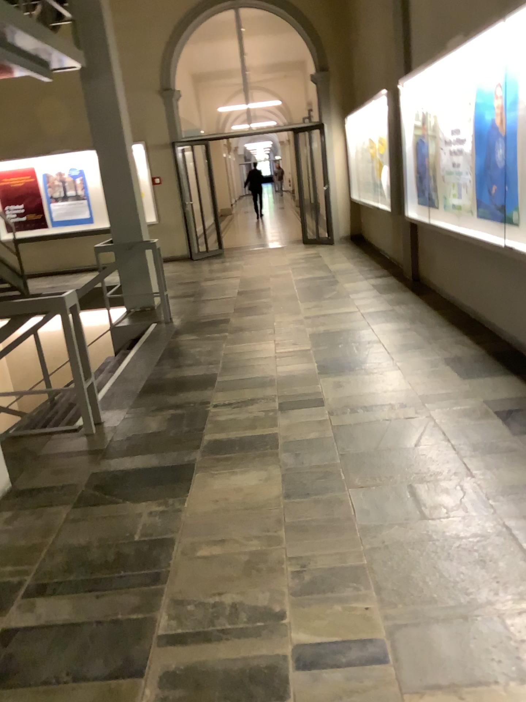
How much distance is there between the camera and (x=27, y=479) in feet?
10.4

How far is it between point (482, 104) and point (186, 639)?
3.98 metres

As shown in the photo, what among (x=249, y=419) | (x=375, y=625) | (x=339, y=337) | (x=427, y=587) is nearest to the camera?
(x=375, y=625)

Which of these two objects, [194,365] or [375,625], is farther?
[194,365]

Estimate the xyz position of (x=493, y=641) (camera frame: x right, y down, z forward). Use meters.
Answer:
(0.70, 0.90, 1.78)

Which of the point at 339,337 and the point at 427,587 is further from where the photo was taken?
the point at 339,337

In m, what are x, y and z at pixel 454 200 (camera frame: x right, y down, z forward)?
(1.61, -1.25, 4.90)

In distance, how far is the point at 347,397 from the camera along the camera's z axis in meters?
3.73

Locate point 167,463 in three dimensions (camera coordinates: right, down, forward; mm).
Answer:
(-531, 626, 3180)

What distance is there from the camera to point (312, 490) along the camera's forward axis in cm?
273

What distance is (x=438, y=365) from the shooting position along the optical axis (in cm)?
414

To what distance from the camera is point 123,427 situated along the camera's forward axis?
3719 millimetres

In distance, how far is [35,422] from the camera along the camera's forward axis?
4012 millimetres

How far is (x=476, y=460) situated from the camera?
2.80 metres

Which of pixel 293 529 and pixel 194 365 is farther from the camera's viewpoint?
pixel 194 365

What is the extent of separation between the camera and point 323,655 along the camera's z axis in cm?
180

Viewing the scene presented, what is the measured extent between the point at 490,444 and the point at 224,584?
61.0 inches

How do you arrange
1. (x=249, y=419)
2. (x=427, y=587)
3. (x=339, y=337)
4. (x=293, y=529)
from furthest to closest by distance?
(x=339, y=337) → (x=249, y=419) → (x=293, y=529) → (x=427, y=587)

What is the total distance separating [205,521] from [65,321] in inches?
62.2

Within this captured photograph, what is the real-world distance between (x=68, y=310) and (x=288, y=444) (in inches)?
60.6

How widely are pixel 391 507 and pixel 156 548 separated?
1.02 m

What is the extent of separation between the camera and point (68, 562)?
2.42 metres

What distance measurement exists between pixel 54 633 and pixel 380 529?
129cm
